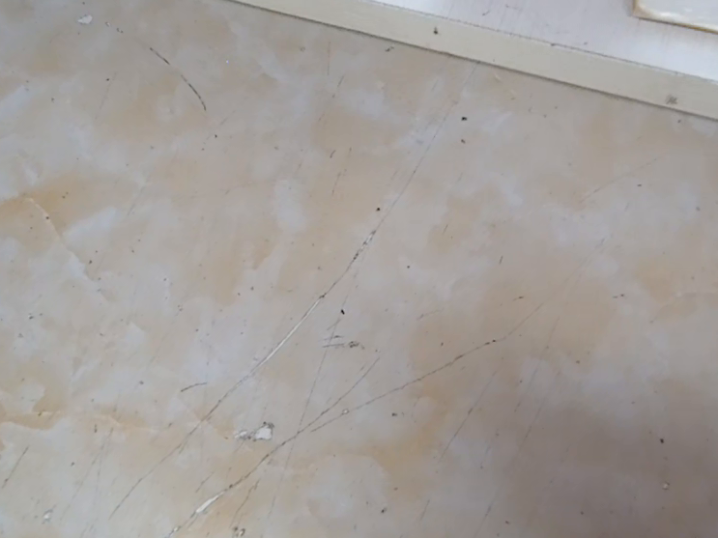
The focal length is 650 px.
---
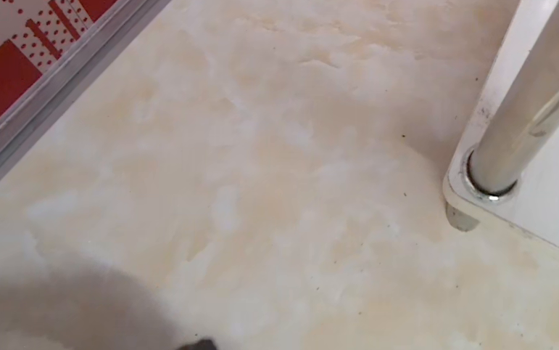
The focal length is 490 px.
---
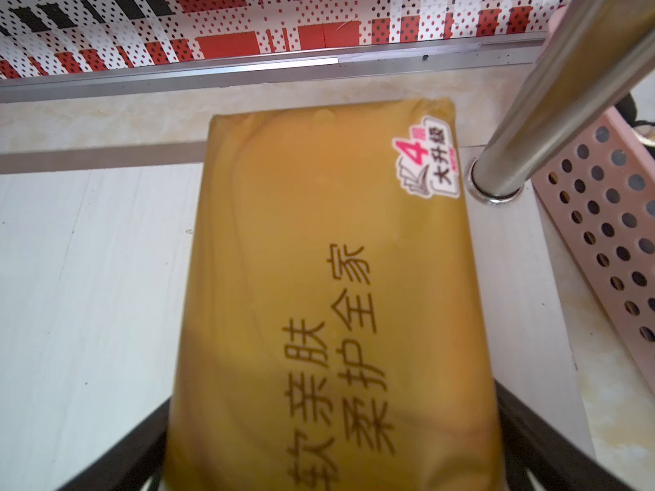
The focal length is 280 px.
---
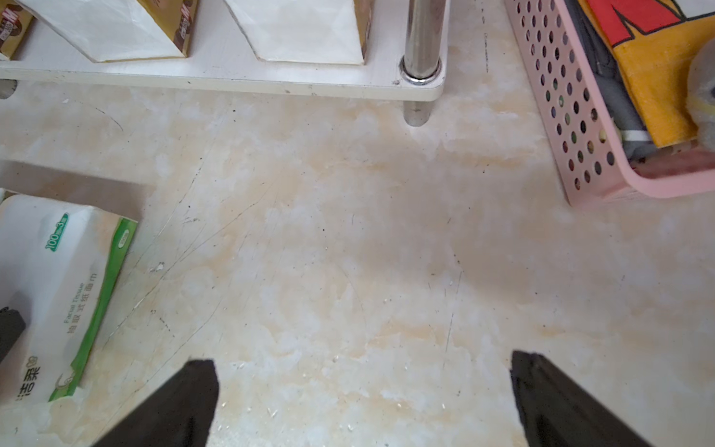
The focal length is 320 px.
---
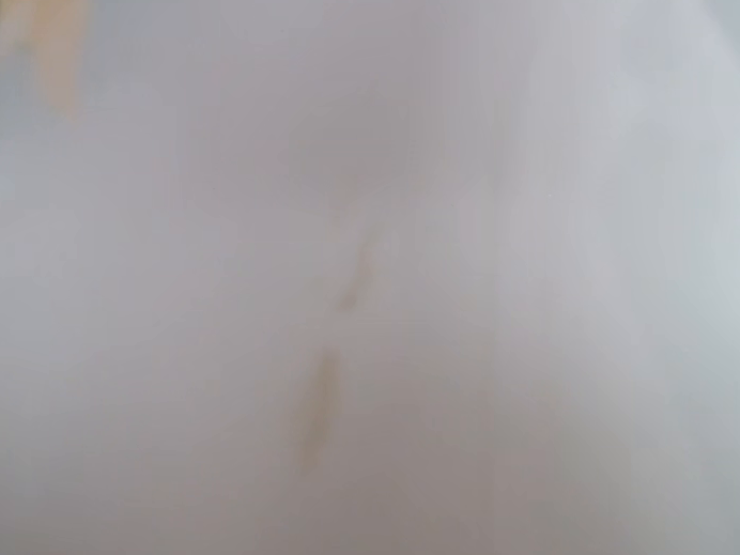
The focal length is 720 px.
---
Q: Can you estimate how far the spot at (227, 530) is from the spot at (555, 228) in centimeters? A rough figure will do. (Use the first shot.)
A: 17 centimetres.
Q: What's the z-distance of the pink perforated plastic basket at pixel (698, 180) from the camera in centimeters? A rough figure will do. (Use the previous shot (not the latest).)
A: 18 centimetres.
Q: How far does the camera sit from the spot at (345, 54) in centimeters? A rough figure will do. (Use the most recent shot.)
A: 6 centimetres.
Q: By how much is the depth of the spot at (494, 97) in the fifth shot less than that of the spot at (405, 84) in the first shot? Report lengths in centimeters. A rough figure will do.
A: 25 centimetres.
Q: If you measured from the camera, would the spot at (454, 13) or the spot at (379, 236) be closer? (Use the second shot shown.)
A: The spot at (379, 236).
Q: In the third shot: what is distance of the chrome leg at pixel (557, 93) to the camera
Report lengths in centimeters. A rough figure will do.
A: 9 centimetres.
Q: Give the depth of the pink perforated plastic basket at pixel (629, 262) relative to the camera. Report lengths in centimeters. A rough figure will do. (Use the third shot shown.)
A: 16 centimetres.
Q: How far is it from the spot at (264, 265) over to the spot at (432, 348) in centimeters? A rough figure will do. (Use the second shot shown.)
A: 10 centimetres.
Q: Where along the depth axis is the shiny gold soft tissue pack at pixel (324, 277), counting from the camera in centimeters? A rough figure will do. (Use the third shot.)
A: 7 centimetres.
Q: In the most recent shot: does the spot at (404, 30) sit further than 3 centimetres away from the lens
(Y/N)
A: Y.
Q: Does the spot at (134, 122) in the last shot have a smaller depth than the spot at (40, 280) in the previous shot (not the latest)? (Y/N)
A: Y.
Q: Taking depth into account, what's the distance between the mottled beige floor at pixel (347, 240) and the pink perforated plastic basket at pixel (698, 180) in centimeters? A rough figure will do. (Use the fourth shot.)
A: 23 centimetres.
